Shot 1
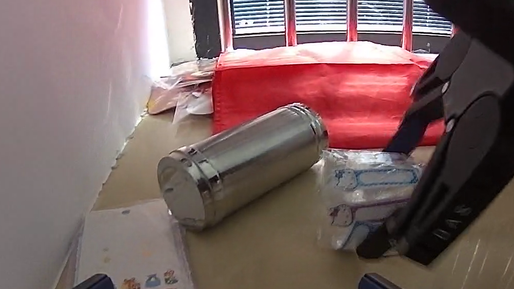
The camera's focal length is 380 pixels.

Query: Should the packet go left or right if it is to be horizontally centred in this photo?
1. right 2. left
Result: 2
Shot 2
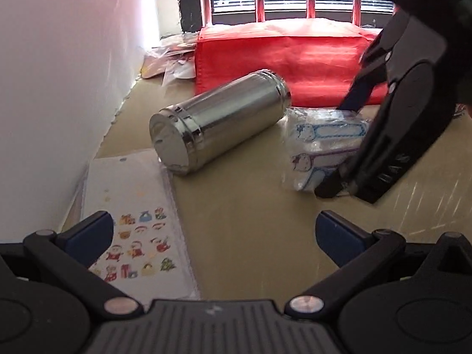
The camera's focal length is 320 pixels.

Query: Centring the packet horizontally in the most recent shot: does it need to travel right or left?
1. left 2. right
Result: 1
